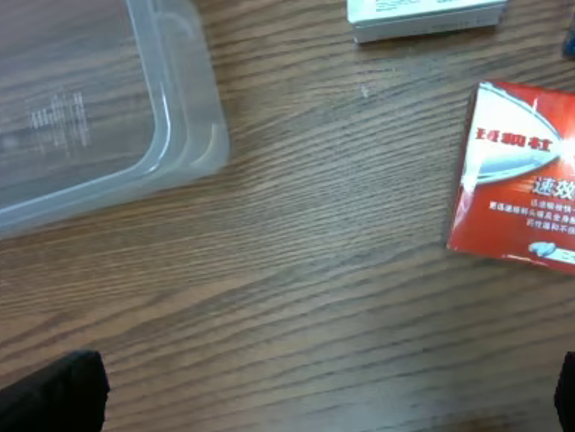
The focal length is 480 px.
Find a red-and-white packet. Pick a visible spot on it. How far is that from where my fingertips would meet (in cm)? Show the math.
Where the fingertips would meet: pixel (323, 377), depth ≈ 9.5 cm
Red-and-white packet: pixel (542, 145), depth ≈ 23.4 cm
Ahead = object depth − fingertip depth = 23.4 − 9.5 = 13.9 cm
Right of the fingertips ≈ 10.8 cm
Down from the fingertips ≈ -6.3 cm
Distance = √(ahead² + right² + down²) = √(13.9² + 10.8² + (-6.3)²) = 18.7 cm
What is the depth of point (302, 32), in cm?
28.5
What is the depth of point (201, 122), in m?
0.246
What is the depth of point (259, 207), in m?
0.289
